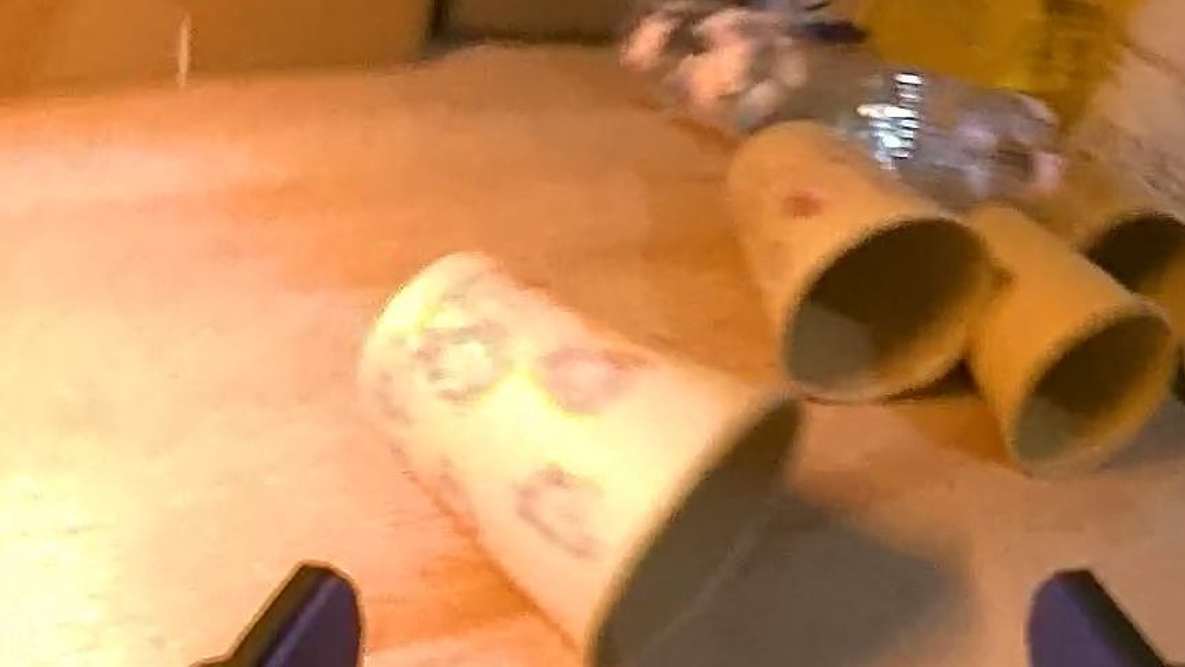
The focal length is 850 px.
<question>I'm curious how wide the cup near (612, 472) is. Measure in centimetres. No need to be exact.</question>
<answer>Around 5 centimetres</answer>
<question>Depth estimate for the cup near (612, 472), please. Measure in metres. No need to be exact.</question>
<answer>Around 0.15 metres</answer>
